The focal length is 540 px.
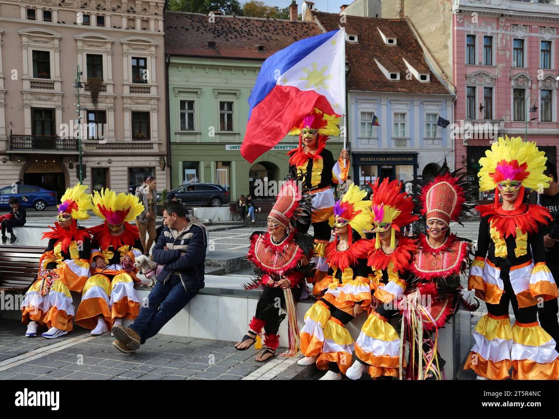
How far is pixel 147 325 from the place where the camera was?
5.59 meters

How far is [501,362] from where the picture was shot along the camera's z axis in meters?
4.65

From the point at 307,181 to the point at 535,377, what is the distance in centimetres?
298

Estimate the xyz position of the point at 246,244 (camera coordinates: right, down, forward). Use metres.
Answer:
(-0.91, 0.95, 14.75)

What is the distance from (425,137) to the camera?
115ft

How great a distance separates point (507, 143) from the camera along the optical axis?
485 centimetres

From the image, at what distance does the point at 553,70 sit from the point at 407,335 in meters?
37.0

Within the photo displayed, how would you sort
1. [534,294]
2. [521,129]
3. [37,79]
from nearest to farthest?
[534,294] → [37,79] → [521,129]

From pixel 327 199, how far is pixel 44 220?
703 inches

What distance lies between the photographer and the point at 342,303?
495 centimetres

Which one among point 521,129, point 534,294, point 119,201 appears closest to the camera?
point 534,294

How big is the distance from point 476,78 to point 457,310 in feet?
110

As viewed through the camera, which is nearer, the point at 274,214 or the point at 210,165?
the point at 274,214

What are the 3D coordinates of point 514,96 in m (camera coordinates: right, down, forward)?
(15.53, -7.45, 35.83)

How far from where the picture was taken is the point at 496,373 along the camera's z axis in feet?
15.2

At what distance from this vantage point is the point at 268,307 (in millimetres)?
5496

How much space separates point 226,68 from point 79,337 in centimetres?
2790

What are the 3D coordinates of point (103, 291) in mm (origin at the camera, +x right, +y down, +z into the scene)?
(-2108, 986, 6498)

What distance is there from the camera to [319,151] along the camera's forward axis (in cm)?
620

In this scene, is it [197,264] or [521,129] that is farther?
[521,129]

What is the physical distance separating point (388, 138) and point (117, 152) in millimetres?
16498

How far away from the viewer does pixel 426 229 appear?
5.04 m

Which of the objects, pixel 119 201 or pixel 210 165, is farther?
pixel 210 165
